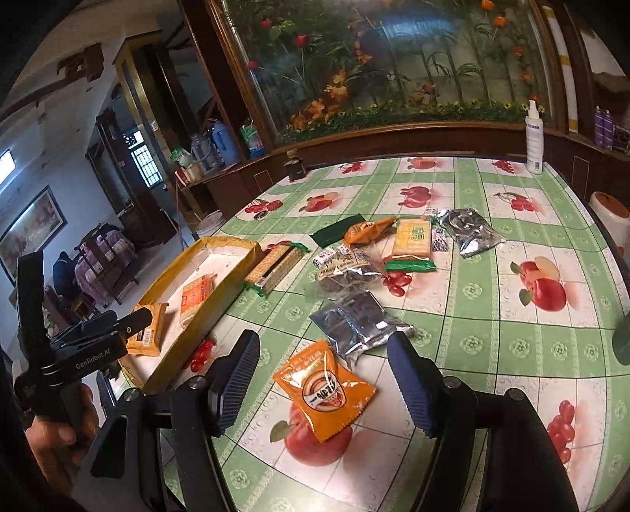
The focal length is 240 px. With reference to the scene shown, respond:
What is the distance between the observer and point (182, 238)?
7.320 feet

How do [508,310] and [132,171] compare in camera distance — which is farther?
[132,171]

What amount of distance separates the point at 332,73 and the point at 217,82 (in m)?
0.83

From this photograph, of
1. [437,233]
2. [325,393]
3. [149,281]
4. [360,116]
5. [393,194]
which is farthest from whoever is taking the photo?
[149,281]

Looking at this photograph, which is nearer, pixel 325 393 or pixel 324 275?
pixel 325 393

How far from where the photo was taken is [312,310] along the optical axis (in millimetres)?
284

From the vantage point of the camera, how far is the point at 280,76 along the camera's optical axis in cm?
110.7

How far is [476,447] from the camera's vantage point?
0.12m

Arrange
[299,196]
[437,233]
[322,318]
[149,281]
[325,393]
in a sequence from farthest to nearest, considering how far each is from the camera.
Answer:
[149,281]
[299,196]
[437,233]
[322,318]
[325,393]

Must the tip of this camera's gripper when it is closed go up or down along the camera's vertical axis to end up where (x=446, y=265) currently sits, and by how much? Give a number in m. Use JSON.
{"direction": "up", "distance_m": 0.044}

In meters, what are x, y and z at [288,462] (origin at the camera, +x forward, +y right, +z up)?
(0.156, -0.028, -0.160)

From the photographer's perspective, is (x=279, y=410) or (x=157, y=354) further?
(x=157, y=354)

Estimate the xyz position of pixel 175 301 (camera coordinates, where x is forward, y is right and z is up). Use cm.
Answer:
(39.5, -27.3, -5.7)

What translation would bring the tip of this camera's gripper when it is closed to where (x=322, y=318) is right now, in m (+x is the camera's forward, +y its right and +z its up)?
(0.121, 0.000, -0.013)

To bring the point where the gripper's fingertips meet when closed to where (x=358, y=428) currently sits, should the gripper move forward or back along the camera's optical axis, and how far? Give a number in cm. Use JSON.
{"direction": "forward", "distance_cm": 3.7}

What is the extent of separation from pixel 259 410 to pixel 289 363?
0.06m

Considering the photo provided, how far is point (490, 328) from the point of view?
187 millimetres

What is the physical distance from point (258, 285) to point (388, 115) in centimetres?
122.3

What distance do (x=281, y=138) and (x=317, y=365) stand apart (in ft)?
5.13

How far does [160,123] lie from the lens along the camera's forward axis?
151.2 centimetres

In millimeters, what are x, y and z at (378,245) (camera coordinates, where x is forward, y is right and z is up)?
(336, 81, 37)

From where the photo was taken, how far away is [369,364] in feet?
0.69

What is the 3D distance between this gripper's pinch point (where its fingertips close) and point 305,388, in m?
0.10

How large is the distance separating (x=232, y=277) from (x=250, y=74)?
60.57 inches

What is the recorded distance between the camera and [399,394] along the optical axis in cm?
17.7

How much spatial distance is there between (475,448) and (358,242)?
0.895 feet

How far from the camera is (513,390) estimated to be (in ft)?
0.20
